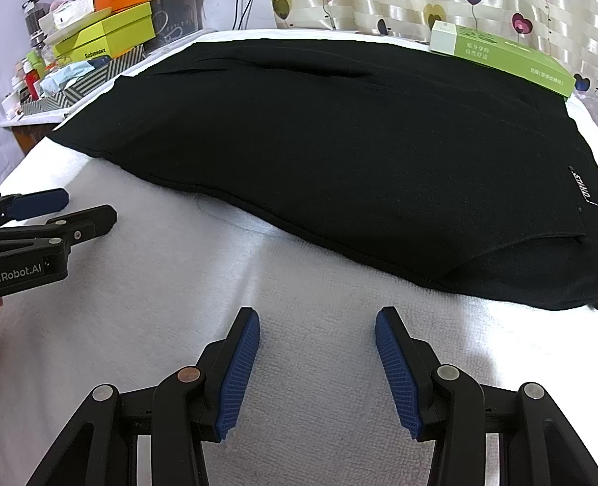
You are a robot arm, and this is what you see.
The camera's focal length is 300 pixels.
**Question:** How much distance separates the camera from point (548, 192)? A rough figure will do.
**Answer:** 14 cm.

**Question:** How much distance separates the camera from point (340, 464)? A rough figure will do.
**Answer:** 9 cm.

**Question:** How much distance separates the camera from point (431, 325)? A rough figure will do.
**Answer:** 12 cm.

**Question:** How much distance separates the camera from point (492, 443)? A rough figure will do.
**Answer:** 8 cm.

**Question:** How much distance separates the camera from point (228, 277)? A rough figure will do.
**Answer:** 14 cm.

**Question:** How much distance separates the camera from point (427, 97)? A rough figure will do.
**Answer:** 23 cm.

